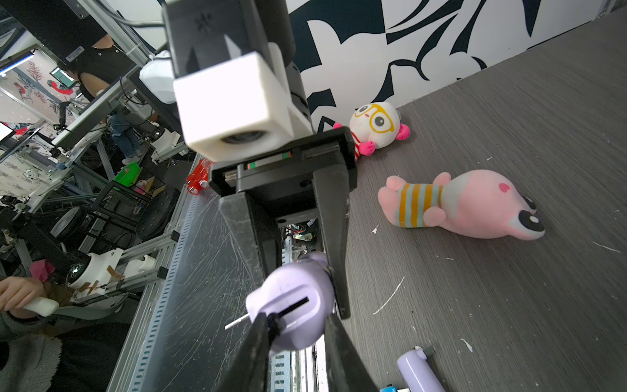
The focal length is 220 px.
Q1. Tell me if the plug at (304, 292) is nearer to the camera than 0.07 m.
a) No
b) Yes
A1. a)

Q2. Tell me if point (302, 333) is nearer to the camera than 0.2 m.
a) No
b) Yes
A2. b)

Q3. Tell me if point (42, 15) is nearer to the camera than 1 m.
a) No
b) Yes
A3. b)

